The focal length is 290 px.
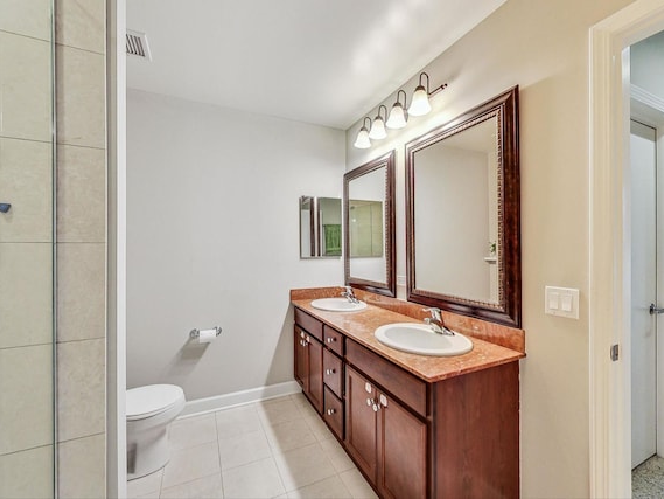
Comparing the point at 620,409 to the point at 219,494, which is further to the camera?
the point at 219,494

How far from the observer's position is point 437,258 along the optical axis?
1.87 m

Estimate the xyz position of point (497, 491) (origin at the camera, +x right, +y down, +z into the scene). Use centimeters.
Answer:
(72, 106, 128)

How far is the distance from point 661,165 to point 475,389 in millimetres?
1788

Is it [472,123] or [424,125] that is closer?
[472,123]

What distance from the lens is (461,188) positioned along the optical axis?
1.70m

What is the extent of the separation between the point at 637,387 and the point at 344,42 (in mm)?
2574

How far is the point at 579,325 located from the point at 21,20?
197cm

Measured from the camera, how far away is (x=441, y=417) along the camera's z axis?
114 centimetres

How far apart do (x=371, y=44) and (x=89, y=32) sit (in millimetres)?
1434

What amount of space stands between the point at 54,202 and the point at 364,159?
2238 millimetres

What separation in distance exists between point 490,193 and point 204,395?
8.36 ft

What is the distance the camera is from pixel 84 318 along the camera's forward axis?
2.52 feet

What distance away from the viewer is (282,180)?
268 centimetres

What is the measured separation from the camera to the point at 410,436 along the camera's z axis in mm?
1233

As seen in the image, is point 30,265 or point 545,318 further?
point 545,318

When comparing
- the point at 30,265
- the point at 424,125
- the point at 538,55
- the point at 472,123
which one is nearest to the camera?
the point at 30,265

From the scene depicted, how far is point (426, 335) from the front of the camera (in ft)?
5.62

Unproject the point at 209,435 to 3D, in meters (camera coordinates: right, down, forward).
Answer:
(-0.88, 1.34, 2.11)

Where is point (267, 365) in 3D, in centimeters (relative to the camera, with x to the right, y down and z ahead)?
(-57, 104, 262)

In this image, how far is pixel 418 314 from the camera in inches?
79.0

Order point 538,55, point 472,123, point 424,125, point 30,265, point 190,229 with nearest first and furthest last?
1. point 30,265
2. point 538,55
3. point 472,123
4. point 424,125
5. point 190,229

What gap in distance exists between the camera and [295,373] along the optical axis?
2.69 metres
